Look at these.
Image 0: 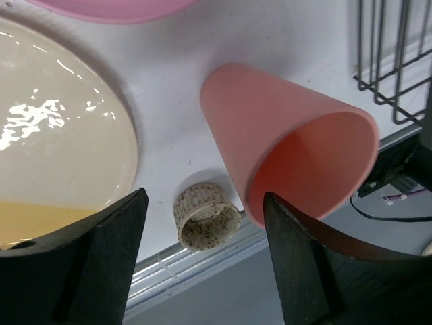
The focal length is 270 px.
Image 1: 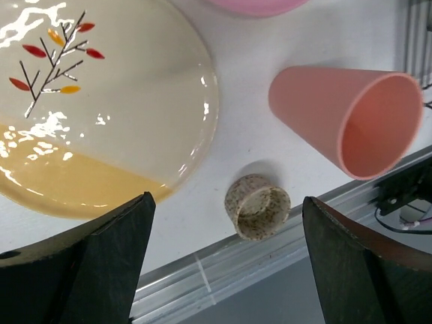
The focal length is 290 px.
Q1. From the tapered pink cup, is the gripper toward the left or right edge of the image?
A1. left

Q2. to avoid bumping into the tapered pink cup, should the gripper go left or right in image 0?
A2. left

